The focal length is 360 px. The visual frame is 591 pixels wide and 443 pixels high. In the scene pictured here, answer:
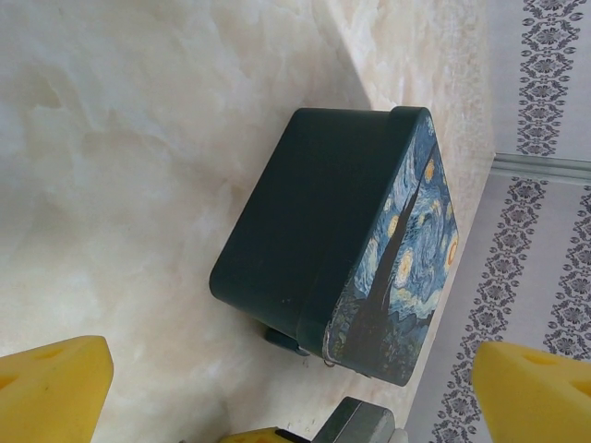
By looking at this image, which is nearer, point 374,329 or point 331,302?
point 331,302

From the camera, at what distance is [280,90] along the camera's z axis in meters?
0.200

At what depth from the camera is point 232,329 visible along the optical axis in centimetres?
21.2

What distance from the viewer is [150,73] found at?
0.140 meters

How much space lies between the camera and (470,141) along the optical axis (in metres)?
0.578

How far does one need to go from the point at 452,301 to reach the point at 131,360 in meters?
0.759

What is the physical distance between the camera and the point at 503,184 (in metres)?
0.828

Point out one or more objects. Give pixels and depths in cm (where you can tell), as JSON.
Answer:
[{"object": "Starry Night case", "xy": [318, 240], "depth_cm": 16.6}, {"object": "padlock", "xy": [284, 340]}]

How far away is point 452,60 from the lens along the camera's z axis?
0.419 meters

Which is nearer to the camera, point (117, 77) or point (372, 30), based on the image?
point (117, 77)

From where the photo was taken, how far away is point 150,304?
0.163 metres

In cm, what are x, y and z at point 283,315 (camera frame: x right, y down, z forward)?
(-0.2, 4.0, 16.0)

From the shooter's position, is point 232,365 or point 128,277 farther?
point 232,365

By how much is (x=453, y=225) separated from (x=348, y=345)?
6.13 inches

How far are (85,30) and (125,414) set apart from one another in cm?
15.9

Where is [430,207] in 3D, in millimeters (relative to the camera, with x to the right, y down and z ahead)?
(84, -10, 215)

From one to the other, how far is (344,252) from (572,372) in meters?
0.091

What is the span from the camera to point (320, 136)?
19.5 cm
